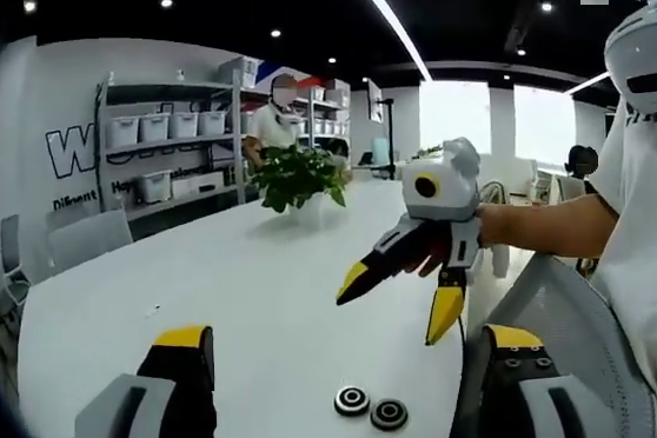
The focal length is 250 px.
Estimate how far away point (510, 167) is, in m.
4.989
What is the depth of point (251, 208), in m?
1.248
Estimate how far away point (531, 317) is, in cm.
25.3
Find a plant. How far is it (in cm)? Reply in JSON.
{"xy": [293, 173], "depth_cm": 81.7}
